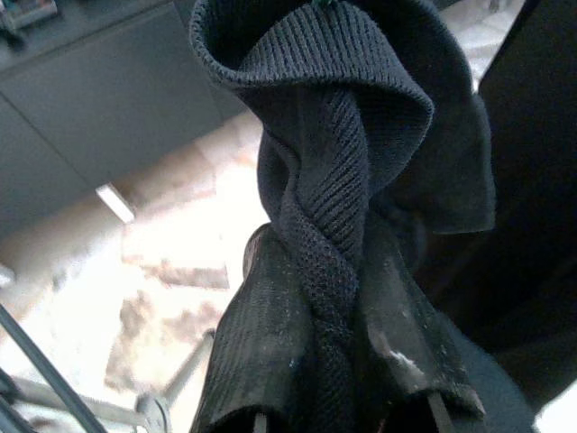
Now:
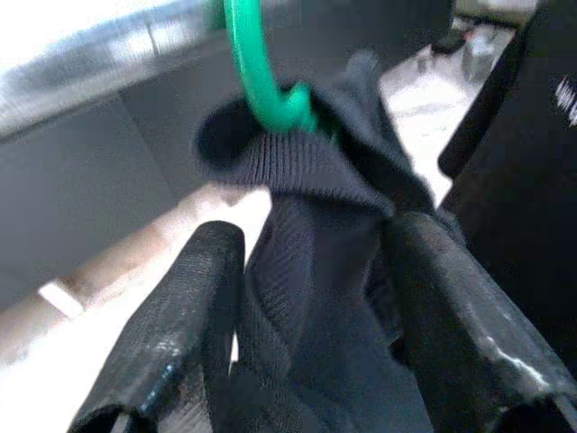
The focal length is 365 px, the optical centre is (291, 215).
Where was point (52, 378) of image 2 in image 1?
[107, 270]
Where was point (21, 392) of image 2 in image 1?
[82, 278]
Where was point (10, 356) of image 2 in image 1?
[74, 251]
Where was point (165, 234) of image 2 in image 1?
[209, 157]
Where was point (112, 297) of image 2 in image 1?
[159, 208]
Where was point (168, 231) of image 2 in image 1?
[212, 154]
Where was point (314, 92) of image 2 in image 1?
out of view
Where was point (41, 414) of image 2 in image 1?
[98, 297]
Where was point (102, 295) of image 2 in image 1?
[152, 206]
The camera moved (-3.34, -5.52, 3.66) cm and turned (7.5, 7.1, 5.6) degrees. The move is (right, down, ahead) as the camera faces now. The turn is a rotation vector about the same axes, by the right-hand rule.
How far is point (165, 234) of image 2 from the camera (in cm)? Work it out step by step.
Match in image 1: (209, 157)
Lens distortion: small
Corrected for the turn = (209, 157) rotated by (-7.5, -7.1, -5.6) degrees = (158, 215)
Parallax in y = 215 - 234 = -19 px
Pixels from centre = 215 - 215 = 0 px
Depth = (focal length · move down - pixels from centre · move ahead) / parallax = (365 · (-5.52) - 0 · 3.66) / (-19) = (-2014.8 - 0) / (-19) = -2014.8 / (-19) = 106.0 cm
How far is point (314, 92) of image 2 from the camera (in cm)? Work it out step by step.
Match in image 1: out of view, so can't triangulate
Depth ≈ 8.1 cm
